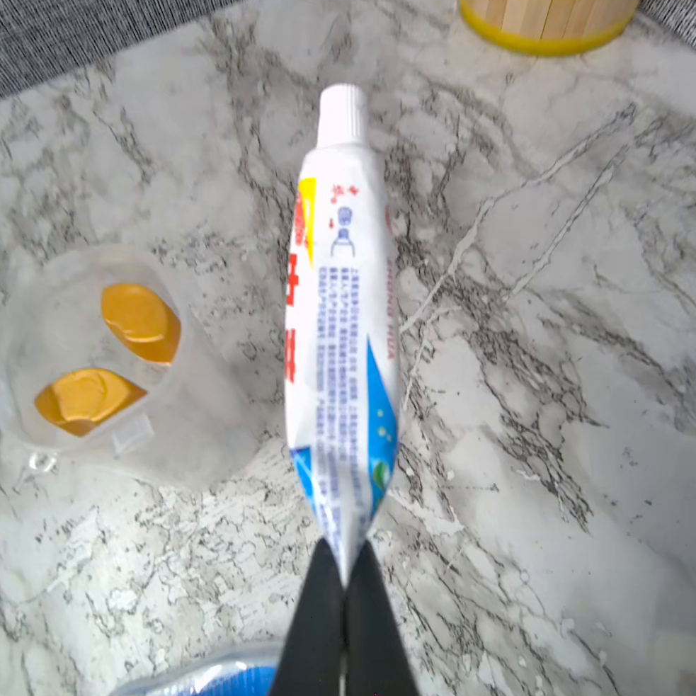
Looking at this picture, how long is the toothpaste tube at (x=340, y=284)? Measure in centimeters. Number only.
=> 10.5
I'm wondering whether the toothpaste tube at (x=340, y=284) is less wide than 5.6 cm. Write 1 for yes and 0 for no.
=> 1
